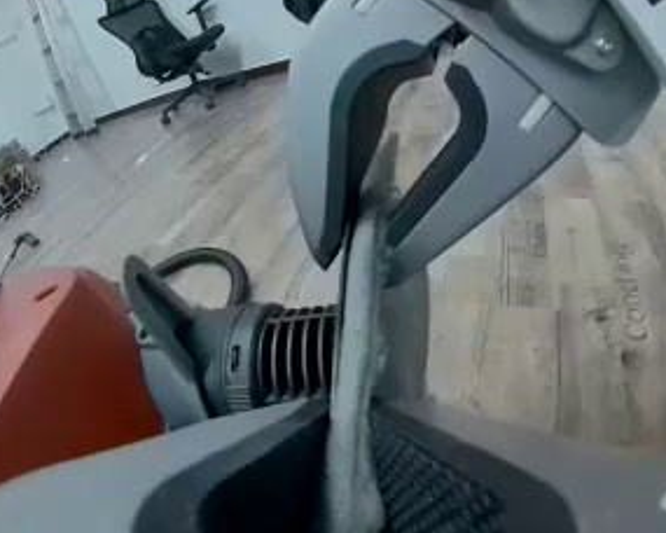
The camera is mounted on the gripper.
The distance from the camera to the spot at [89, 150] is 266.1 centimetres.
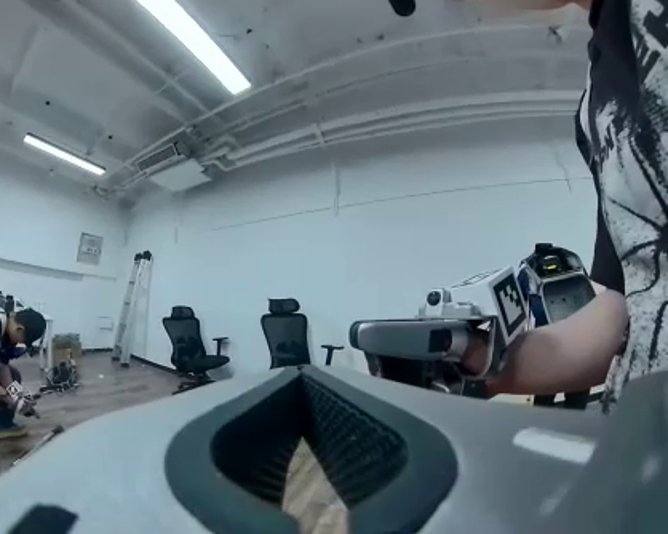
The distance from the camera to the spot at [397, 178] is 257.0 centimetres.
